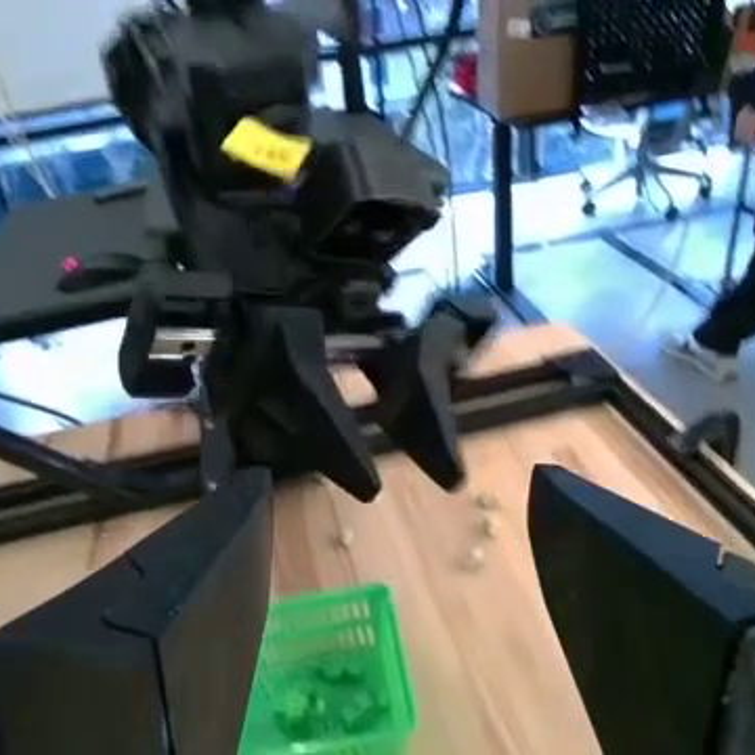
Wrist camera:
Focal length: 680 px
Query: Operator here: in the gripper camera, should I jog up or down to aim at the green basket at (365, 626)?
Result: For the fingers to point right at the green basket at (365, 626), the wrist-cam view says move down.
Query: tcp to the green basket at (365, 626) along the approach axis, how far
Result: Depth-wise, along the approach, the green basket at (365, 626) lies in front of the fingers by 11.7 inches.
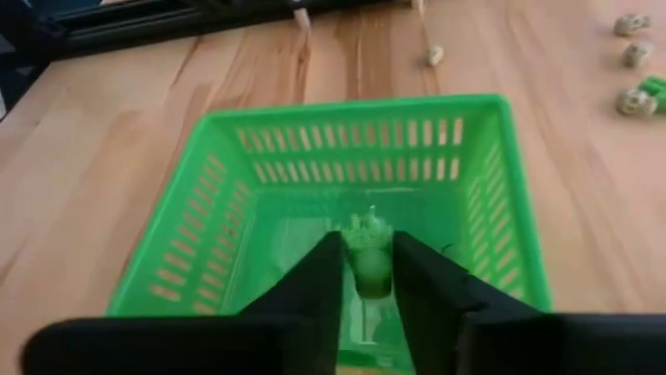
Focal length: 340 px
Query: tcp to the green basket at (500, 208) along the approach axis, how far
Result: Depth-wise, along the approach, the green basket lies in front of the fingers by 1.1 inches.
